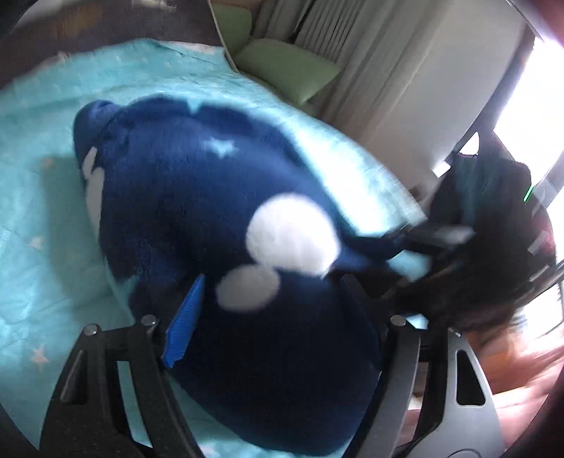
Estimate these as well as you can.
**Which is closer to where the photo was taken from, pixel <126, 85> or pixel <245, 305>?**
pixel <245, 305>

**For this image, determine the depth of pixel <159, 195>. Give it in centimetres.**
12.8 centimetres

**Along the viewing direction, how far away is pixel <234, 261>? Give it in centimetres.**
11.3 centimetres

**farther from camera: pixel <239, 329> than pixel <167, 171>? Write 1 for yes and 0 for no.**
0

**Estimate how far from the lens pixel <107, 240> is. Give it in centimetres.**
11.5 centimetres

